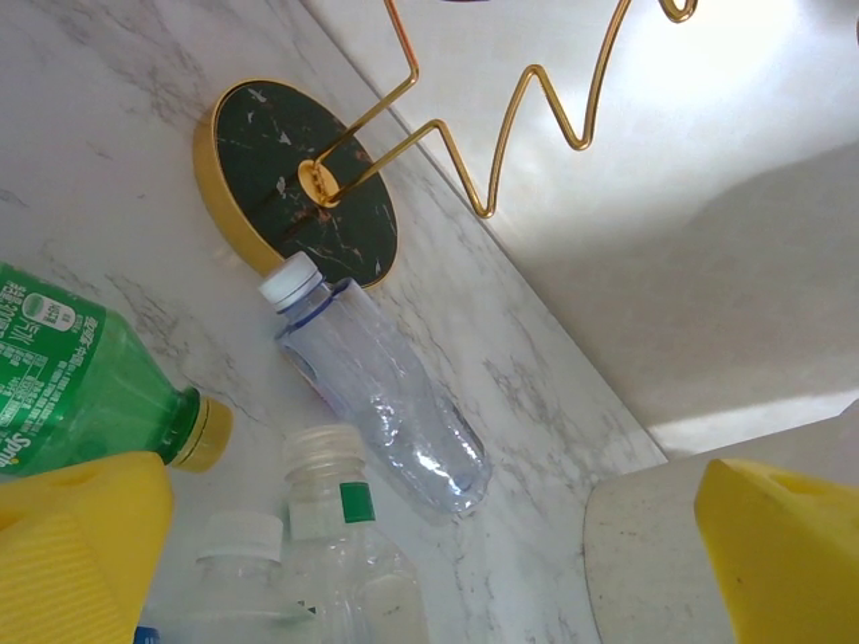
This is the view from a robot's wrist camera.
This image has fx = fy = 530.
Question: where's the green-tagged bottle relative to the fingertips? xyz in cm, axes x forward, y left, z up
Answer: (6.1, 10.4, 0.7)

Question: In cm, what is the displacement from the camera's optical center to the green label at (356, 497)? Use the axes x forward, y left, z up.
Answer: (25.1, 3.4, -8.5)

